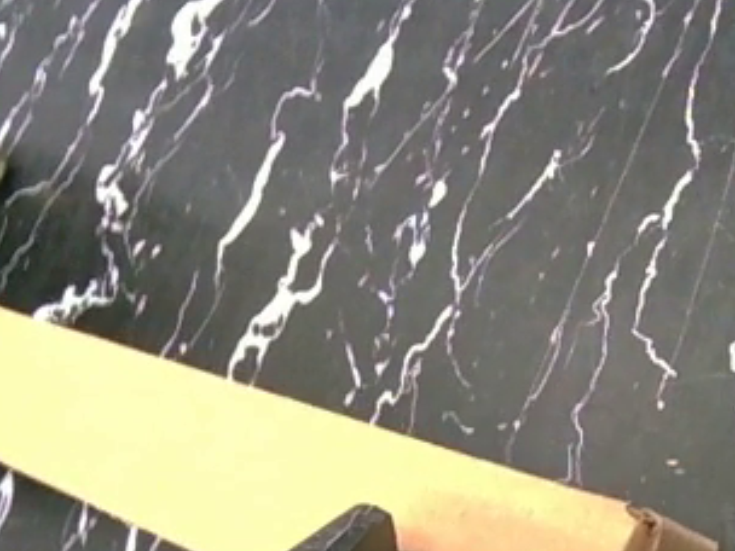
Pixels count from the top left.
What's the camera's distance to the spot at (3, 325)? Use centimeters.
25.3 cm
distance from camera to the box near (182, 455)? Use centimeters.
19.5 cm
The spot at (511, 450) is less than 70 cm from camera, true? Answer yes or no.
Yes
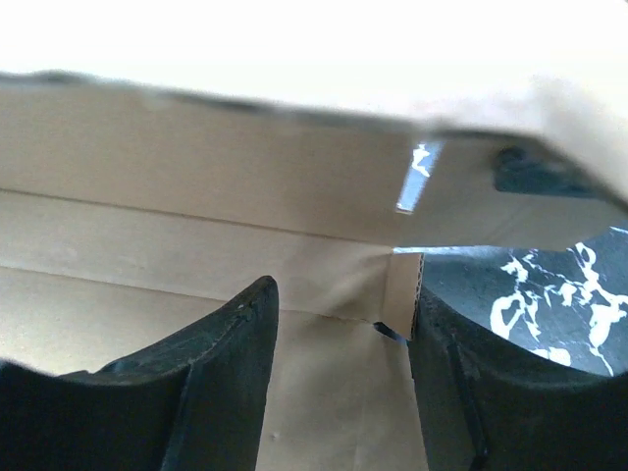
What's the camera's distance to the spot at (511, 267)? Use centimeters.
16.2 cm
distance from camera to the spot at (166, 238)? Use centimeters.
16.8 cm
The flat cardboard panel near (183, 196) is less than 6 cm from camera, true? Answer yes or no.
No
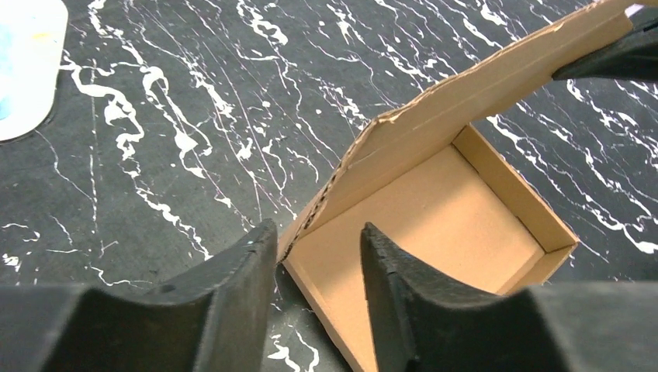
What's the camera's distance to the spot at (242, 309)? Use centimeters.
9.2 cm
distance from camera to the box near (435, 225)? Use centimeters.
28.0 cm
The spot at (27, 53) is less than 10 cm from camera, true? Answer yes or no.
No
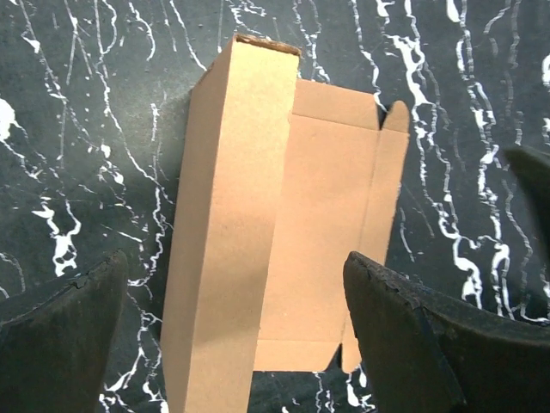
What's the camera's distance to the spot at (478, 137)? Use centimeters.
36.5 cm
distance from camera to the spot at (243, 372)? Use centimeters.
17.0 cm
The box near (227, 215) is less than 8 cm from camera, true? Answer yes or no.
No
